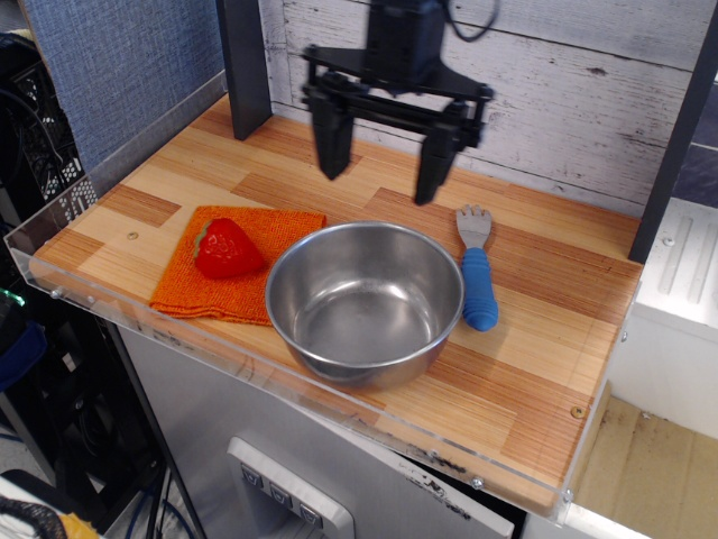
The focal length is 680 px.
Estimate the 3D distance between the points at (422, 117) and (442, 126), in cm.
1.6
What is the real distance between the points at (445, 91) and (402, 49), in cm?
2.9
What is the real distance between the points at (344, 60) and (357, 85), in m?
0.025
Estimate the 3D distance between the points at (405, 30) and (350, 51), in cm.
4.9
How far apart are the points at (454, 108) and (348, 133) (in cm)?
6.9
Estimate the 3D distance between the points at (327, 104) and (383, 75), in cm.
3.6
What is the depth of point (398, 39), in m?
0.324
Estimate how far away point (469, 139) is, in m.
0.345
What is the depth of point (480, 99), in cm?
32.9
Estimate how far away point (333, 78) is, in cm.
35.9
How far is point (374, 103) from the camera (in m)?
0.356
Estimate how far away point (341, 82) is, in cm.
36.3
